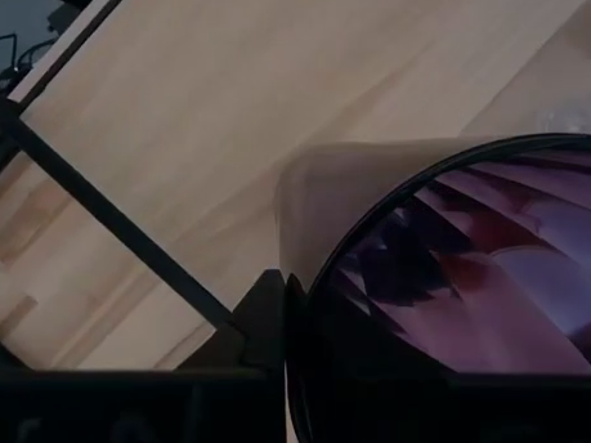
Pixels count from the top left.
- For the spot at (577, 238) and the spot at (564, 95), which is farther from the camera?
- the spot at (564, 95)
- Length of the straight line joining the spot at (137, 384) and the spot at (564, 95)?
- 18.4 in
- Need the closer of the spot at (12, 224) and the spot at (137, 384) to the camera.
- the spot at (137, 384)
